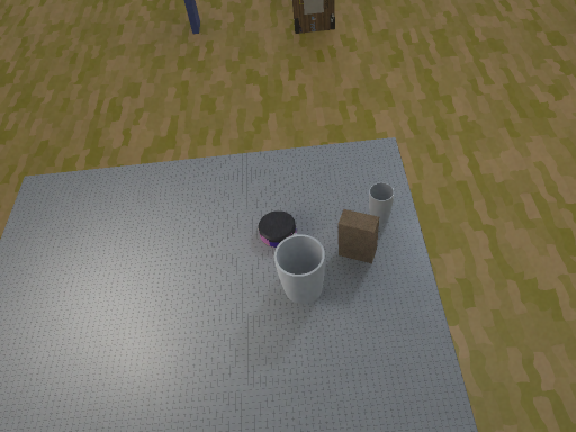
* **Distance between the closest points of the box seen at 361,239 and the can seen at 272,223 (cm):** 10.9
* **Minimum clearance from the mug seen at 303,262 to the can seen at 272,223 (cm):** 4.5
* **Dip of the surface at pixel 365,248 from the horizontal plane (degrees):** 90
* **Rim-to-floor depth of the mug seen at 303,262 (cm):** 11.9
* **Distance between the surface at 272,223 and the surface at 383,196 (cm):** 26.0
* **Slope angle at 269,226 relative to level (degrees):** 0
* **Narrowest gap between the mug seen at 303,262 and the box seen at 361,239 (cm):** 6.1
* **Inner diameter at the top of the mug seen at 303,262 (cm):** 9.0
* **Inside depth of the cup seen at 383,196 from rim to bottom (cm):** 8.3
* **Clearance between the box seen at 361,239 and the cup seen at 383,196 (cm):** 6.5
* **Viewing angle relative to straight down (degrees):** 39
